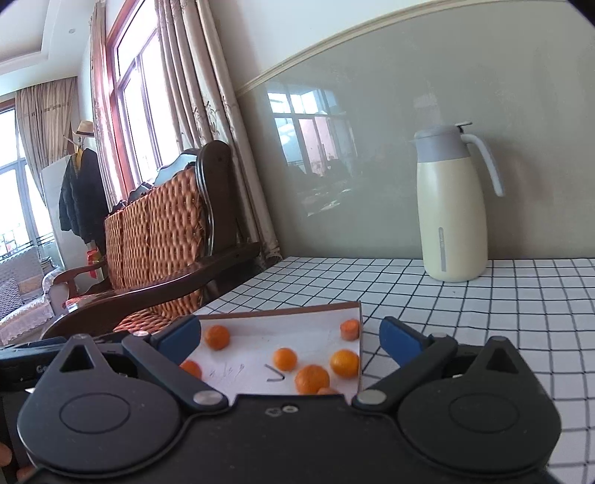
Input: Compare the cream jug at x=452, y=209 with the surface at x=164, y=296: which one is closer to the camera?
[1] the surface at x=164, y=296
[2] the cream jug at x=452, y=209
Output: 2
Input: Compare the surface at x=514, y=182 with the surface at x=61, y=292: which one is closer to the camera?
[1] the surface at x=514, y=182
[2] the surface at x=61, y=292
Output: 1
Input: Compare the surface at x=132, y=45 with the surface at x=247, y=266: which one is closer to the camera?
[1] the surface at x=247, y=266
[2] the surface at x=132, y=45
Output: 1
